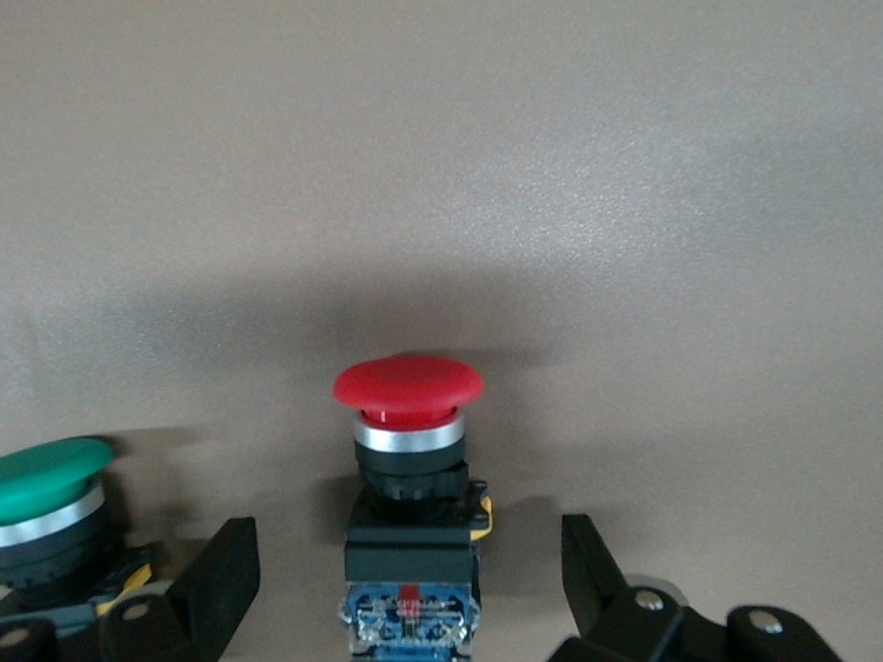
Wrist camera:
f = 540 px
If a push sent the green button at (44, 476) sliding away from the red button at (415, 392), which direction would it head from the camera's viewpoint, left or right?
left
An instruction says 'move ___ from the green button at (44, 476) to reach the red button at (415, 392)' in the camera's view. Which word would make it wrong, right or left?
left
